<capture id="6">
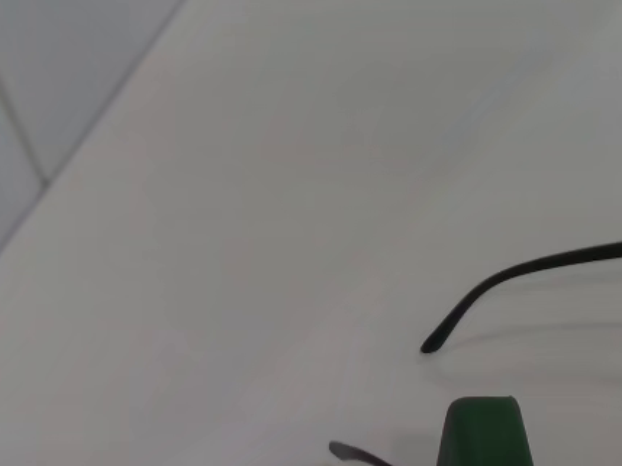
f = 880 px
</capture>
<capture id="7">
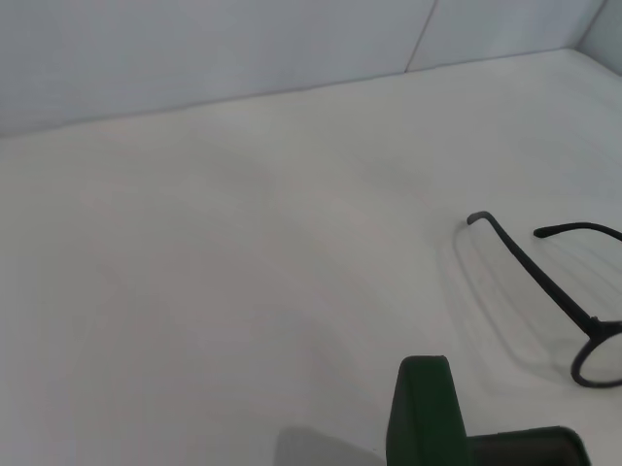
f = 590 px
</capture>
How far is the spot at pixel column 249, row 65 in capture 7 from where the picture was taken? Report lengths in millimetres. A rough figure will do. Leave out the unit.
464
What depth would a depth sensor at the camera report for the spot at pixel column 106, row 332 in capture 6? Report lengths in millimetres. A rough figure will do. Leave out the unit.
400
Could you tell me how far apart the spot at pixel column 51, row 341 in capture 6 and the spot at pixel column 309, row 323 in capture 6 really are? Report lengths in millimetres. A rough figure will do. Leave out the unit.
119
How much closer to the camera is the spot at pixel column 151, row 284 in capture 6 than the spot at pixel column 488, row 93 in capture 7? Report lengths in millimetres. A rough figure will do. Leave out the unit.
225
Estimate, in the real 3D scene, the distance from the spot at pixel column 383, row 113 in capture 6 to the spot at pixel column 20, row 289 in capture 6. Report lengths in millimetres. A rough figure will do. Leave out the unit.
213
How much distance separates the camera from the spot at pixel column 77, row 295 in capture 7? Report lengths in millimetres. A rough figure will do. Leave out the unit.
302
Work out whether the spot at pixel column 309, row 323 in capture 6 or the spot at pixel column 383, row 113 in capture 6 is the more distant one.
spot at pixel column 383, row 113 in capture 6
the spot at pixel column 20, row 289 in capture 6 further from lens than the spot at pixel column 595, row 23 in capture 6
no
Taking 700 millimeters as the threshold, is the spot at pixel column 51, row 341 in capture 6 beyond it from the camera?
no
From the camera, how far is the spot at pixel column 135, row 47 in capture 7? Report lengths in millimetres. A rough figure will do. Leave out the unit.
389
